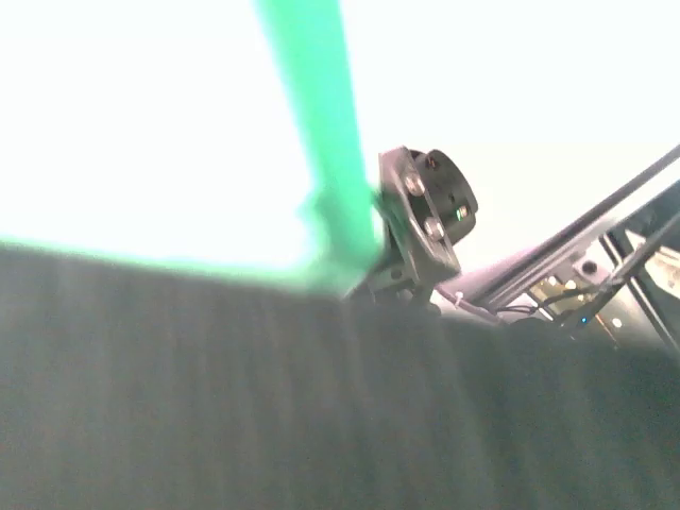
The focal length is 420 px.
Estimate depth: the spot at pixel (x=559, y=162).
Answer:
28.1 in.
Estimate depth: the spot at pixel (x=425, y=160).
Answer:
11.1 in.
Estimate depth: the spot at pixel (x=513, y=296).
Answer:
31.6 in.
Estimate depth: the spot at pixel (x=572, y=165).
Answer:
28.4 in.
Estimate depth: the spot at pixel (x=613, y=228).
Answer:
31.1 in.
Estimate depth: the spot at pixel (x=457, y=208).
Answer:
11.2 in.
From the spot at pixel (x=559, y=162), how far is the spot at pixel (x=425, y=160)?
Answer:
21.6 in.
